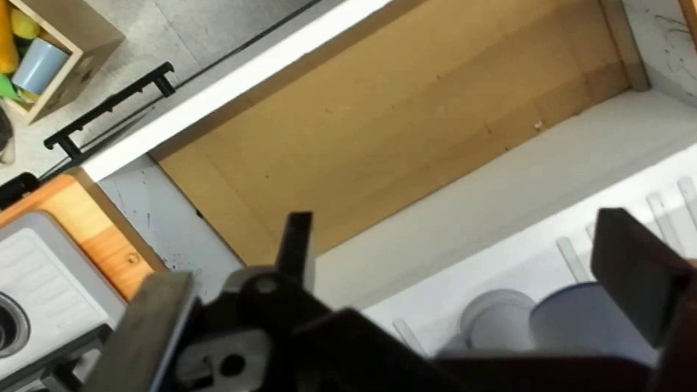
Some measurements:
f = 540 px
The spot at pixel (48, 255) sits 12.2 inches from the camera.
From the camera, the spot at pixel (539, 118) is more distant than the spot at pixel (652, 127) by 2.5 inches.
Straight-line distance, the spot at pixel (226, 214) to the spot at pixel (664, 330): 13.0 inches.
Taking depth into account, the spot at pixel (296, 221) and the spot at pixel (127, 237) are 8.2 inches apart.
